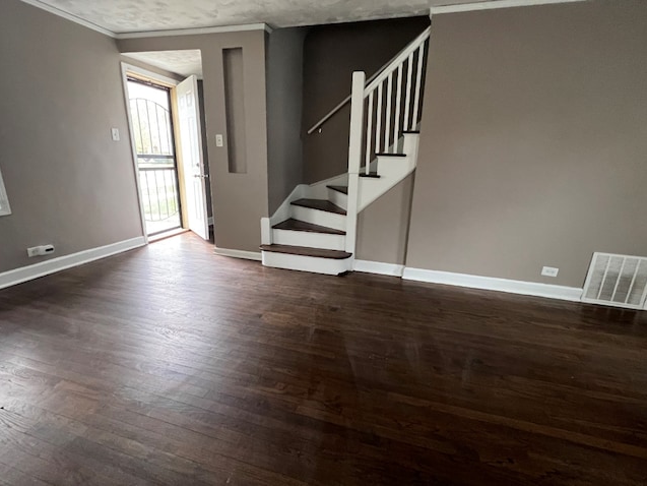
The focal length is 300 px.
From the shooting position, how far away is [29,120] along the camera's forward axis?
2.73 metres

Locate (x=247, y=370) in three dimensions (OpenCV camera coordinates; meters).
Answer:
(-0.44, 0.74, 1.72)

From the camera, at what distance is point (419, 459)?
124 centimetres

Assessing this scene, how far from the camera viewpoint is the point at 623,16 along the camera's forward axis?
7.21 feet

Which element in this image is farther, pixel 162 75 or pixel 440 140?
pixel 162 75

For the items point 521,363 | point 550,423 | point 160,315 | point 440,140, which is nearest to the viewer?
point 550,423

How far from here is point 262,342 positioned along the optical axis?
2.00m

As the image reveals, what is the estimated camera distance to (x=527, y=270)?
9.11 feet

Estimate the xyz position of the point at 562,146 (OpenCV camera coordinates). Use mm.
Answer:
(2012, -808, 2493)

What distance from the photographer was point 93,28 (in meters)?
3.13

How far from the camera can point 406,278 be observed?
10.2 feet

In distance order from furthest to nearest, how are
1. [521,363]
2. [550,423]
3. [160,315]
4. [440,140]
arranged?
1. [440,140]
2. [160,315]
3. [521,363]
4. [550,423]

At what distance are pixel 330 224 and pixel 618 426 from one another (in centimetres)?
273

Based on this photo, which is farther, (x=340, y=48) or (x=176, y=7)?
(x=340, y=48)

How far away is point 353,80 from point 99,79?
9.24ft

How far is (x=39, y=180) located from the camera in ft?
9.40

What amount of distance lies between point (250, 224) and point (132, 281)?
1322 millimetres

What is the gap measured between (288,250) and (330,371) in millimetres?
1740

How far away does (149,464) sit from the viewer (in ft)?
3.92

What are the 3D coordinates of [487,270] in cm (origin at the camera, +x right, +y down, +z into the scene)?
(159, 27, 288)

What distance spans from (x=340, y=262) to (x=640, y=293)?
2.63 meters

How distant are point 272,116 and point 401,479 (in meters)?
3.32

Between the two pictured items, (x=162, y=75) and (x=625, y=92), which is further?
(x=162, y=75)
